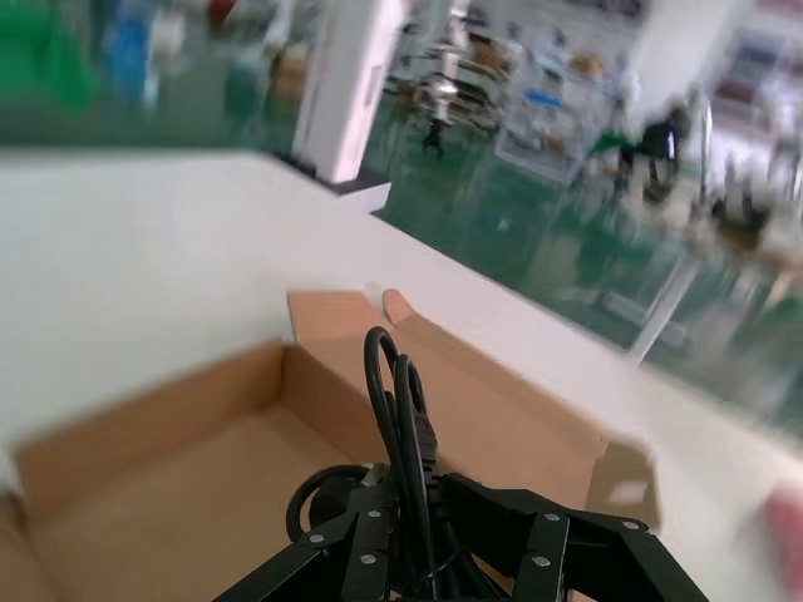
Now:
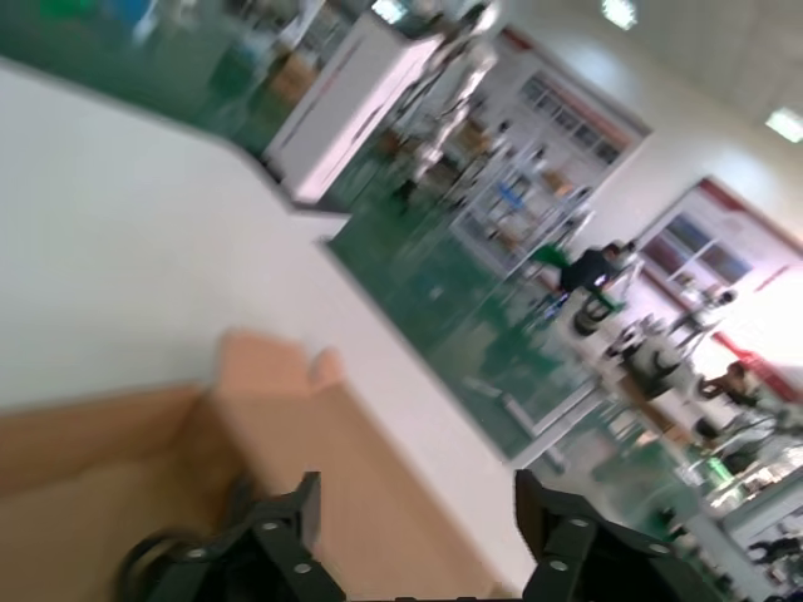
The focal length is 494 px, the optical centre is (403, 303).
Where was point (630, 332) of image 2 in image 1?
[713, 185]
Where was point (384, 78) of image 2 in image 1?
[372, 33]
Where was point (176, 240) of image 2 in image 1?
[232, 244]
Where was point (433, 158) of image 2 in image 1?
[450, 91]
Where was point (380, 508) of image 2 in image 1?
[478, 402]
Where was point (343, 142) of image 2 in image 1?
[358, 113]
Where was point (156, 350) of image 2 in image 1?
[245, 333]
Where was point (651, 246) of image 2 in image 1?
[719, 83]
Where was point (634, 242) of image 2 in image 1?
[695, 88]
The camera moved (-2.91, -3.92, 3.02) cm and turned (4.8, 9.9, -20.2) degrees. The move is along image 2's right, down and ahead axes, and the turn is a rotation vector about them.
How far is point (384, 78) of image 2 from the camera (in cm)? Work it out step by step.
Same point in image 1: (372, 33)
Lens distortion: small
With the camera's turn undone = (372, 33) rotated by (-4.8, -9.9, 20.2) degrees = (376, 73)
Disparity in x = 376 - 384 = -8 px, too small to triangulate
Depth by eye ≈ 195.6 cm
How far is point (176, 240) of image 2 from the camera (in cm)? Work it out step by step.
Same point in image 1: (232, 244)
Lens distortion: small
With the camera's turn undone = (232, 244) rotated by (-4.8, -9.9, 20.2) degrees = (160, 208)
Disparity in y = 208 - 240 = -32 px
Pixels from centre = 208 - 303 = -95 px
Depth = (focal length × move down - pixels from centre × move ahead) / disparity = (494 × (-3.92) - (-95) × 3.02) / (-32) = (-1936.48 - (-286.9)) / (-32) = -1649.58 / (-32) = 51.5 cm
